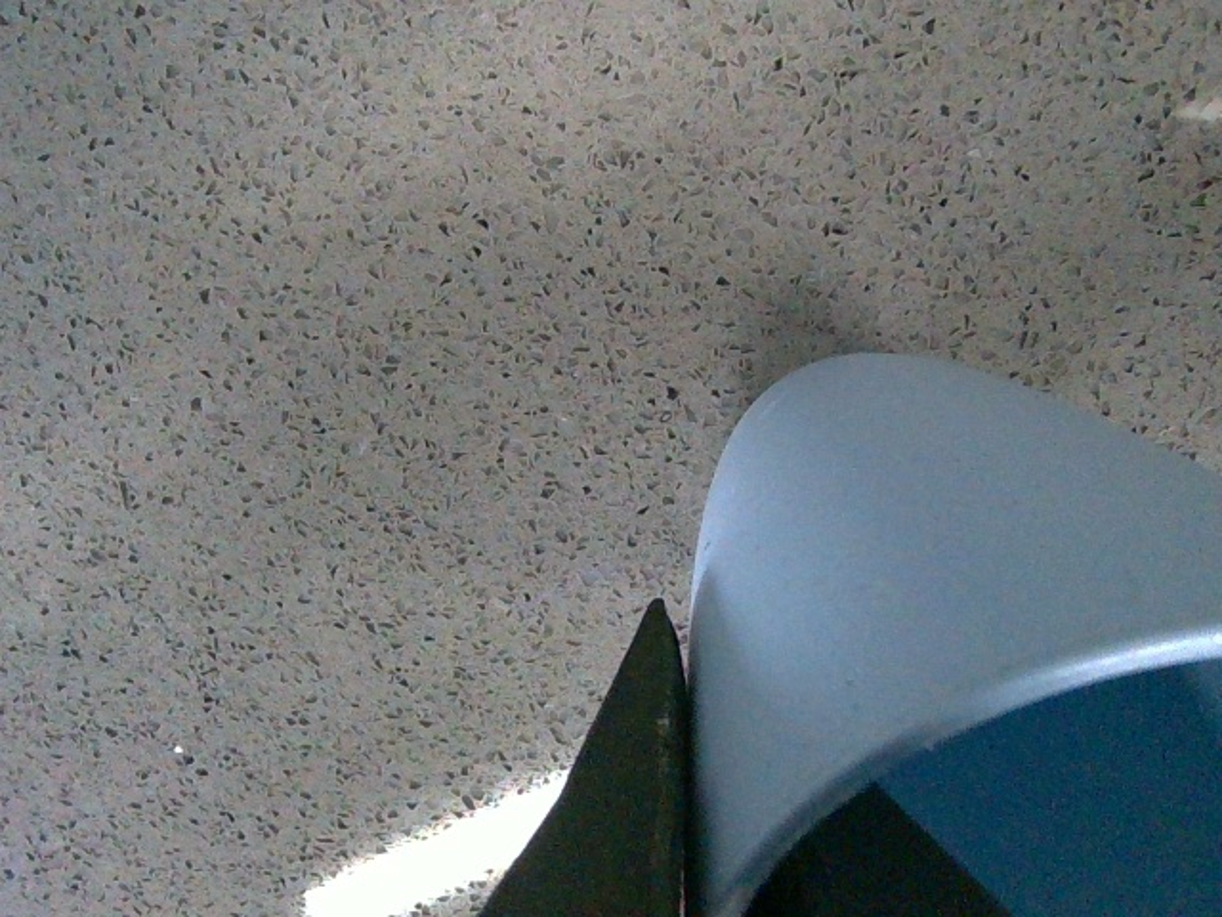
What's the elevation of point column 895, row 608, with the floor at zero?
It's 10.7 cm up.

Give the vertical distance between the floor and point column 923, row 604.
Its height is 10.8 cm.

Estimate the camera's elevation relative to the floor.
It's 17.2 cm up.

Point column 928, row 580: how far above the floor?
It's 10.5 cm up.

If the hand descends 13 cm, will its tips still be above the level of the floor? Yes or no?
no

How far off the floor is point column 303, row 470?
It's 0.0 cm up.

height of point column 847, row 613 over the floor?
Its height is 10.4 cm.

